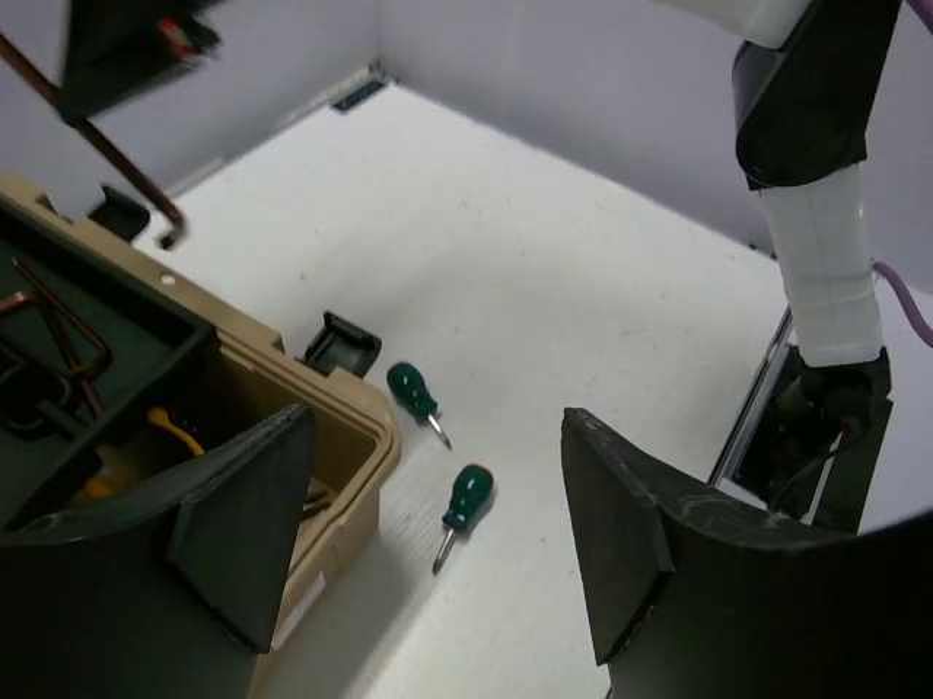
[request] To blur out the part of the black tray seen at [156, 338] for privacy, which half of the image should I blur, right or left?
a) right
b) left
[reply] b
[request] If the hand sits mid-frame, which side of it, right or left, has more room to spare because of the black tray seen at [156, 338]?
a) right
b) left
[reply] a
